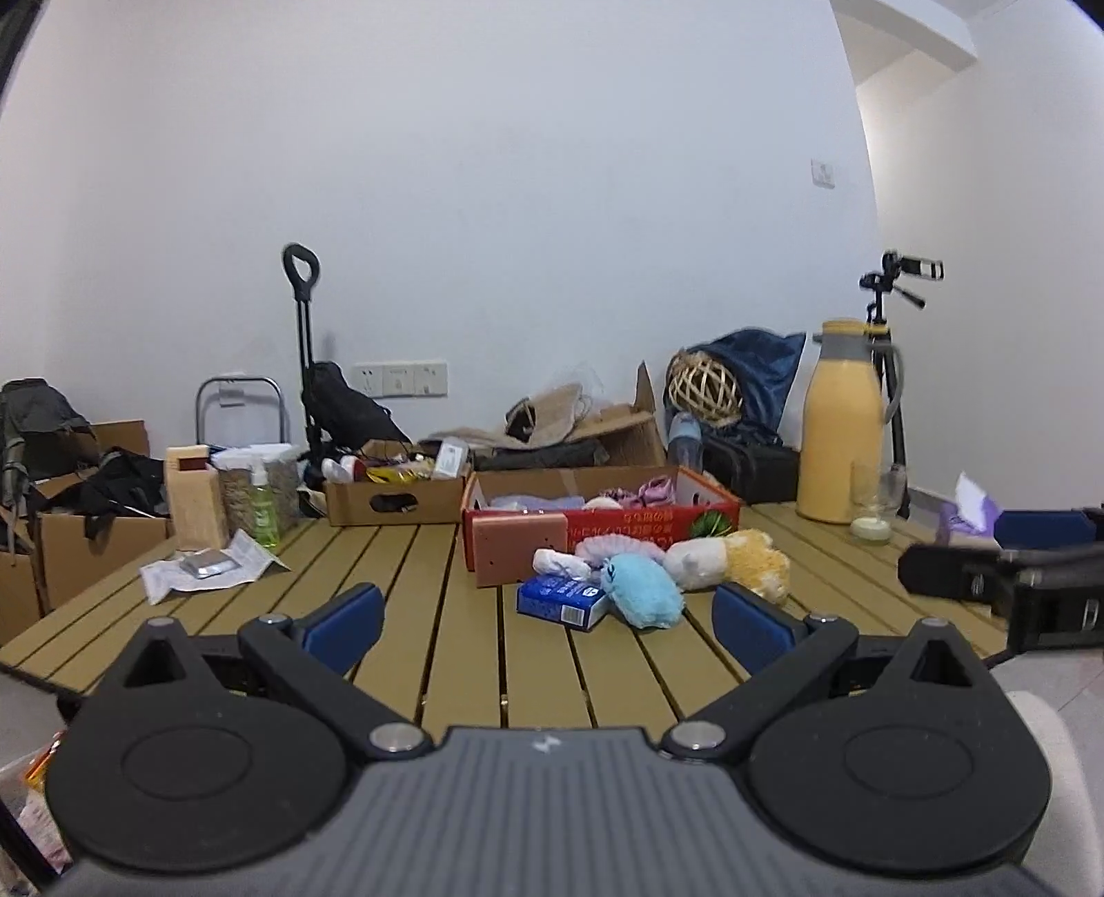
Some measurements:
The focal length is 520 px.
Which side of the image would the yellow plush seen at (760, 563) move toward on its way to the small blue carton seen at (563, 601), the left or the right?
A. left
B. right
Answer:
A.
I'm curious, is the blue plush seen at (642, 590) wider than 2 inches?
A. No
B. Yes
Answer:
B.
